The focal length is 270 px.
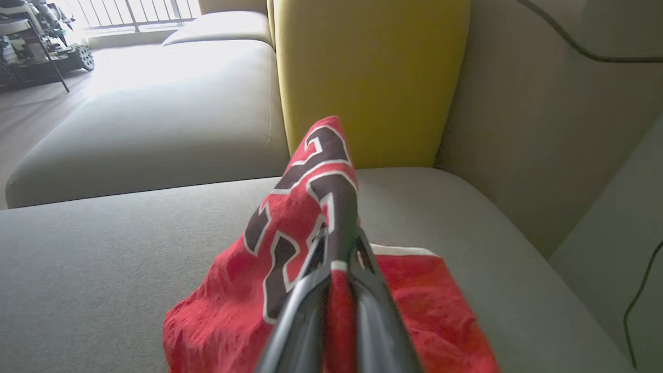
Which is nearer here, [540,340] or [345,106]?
[540,340]

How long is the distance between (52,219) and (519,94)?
2.171 feet

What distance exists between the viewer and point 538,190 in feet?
1.436

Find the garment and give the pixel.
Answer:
[231,321]

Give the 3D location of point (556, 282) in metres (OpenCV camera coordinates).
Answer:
(0.252, 0.107, 0.296)

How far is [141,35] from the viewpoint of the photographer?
3.101 metres

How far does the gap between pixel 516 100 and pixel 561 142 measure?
0.091m

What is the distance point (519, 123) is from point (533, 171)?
3.34 inches

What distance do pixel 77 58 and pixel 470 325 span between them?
329.1 cm

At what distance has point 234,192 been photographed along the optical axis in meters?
0.411

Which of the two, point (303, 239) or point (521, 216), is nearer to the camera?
point (303, 239)

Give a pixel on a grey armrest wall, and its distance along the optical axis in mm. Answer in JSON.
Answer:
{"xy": [533, 129], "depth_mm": 367}

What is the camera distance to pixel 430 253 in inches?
11.18

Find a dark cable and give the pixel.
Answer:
[567,37]

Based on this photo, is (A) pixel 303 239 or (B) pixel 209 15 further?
(B) pixel 209 15

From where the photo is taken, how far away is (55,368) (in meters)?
0.212

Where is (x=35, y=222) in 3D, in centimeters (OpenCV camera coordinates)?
(-39.6, 4.9, 35.5)

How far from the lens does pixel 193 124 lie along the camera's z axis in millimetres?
624

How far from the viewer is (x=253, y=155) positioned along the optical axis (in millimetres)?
597

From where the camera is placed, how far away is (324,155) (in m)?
0.125
